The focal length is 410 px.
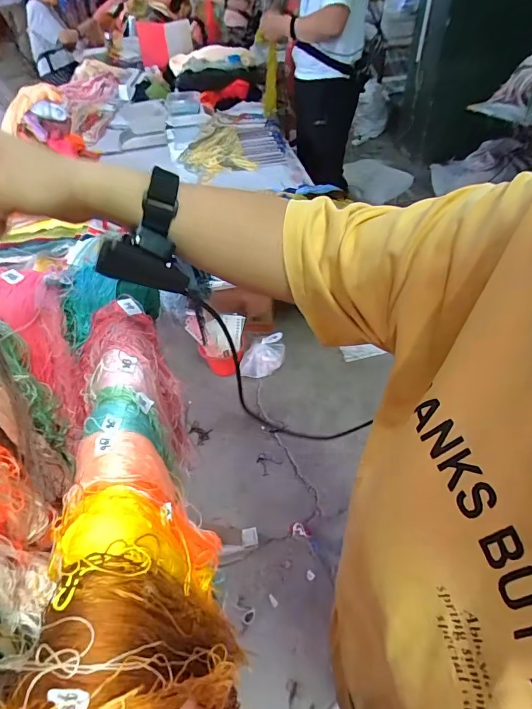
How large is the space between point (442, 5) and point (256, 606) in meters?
2.45

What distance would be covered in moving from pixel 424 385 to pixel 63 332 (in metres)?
0.45

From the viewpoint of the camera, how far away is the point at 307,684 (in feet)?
3.58

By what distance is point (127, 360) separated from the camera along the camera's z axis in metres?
0.45

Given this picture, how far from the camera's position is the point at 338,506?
1.41 metres

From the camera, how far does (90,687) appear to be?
10.33 inches

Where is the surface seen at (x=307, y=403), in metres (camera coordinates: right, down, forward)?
(0.179, 0.210, 1.756)

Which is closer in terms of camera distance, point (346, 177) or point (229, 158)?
point (229, 158)

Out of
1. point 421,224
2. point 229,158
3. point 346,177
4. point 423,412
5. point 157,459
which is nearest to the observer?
point 423,412

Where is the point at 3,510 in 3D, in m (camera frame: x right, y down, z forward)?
(-0.273, 0.162, 0.426)

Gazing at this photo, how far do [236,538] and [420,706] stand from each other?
1.19 metres

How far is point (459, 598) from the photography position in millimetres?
219

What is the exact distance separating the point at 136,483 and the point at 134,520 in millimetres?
34

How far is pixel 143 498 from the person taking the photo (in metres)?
0.36

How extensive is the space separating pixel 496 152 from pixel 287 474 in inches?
81.82

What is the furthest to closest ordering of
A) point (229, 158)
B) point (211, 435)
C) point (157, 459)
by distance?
point (229, 158), point (211, 435), point (157, 459)

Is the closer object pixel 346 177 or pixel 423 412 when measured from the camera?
pixel 423 412

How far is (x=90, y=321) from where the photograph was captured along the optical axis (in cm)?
51.5

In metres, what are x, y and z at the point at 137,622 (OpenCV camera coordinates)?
(-0.094, 0.197, 0.301)

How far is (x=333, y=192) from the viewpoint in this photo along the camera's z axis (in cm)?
152.6

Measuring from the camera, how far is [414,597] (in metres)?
0.24

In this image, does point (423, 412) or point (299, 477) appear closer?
point (423, 412)

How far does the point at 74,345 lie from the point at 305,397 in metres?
1.32
